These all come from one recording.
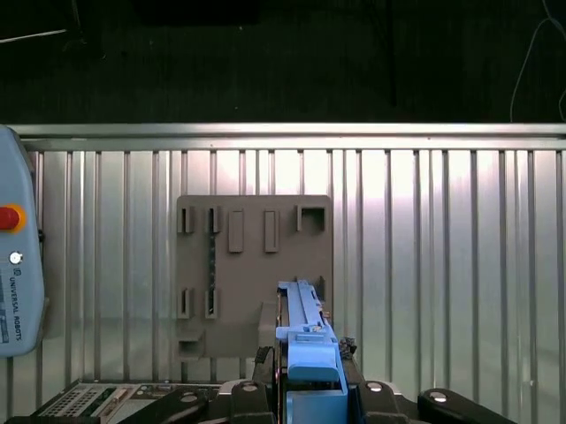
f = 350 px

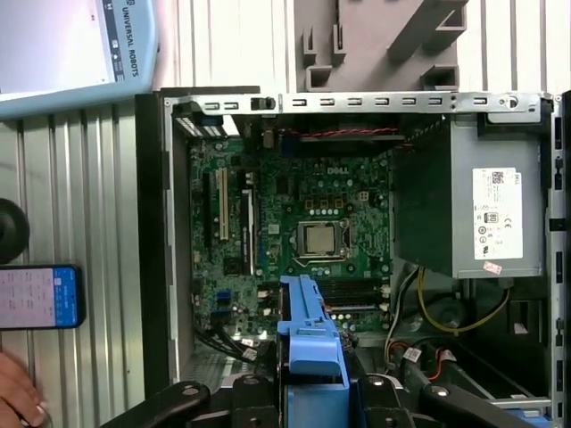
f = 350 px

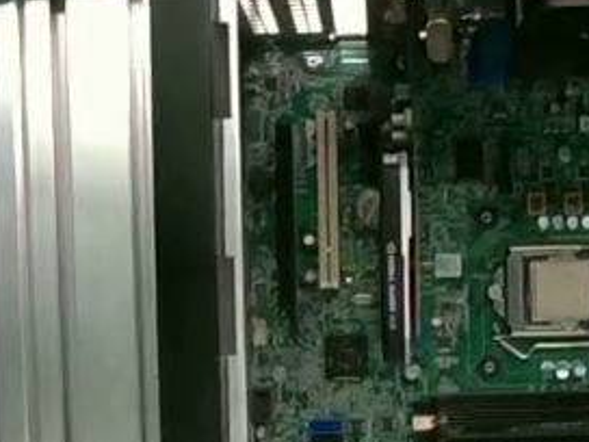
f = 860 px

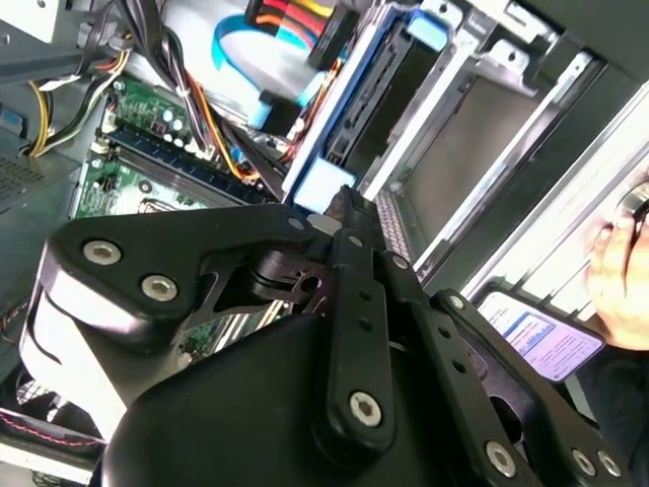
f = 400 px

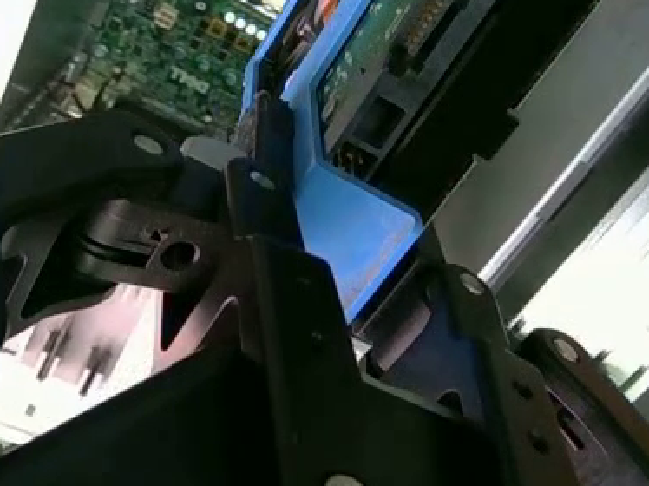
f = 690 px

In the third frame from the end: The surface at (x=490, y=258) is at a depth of 42.1 cm.
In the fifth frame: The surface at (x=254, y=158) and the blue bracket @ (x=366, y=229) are 2.5 cm apart.
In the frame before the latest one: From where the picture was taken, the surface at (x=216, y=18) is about 30.1 cm away.
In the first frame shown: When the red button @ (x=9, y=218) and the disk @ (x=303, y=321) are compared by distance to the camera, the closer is the disk.
